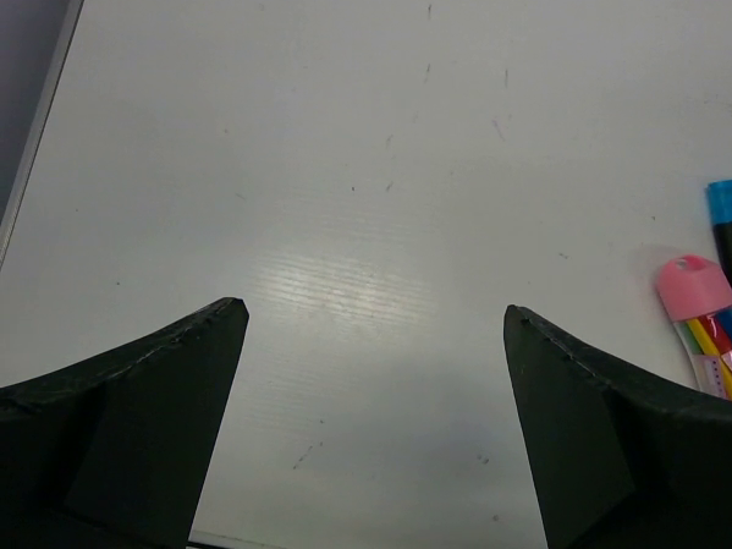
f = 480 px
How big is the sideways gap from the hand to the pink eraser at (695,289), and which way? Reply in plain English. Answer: That's 0.210 meters to the right.
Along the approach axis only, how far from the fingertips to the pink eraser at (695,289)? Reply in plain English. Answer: About 0.108 meters.
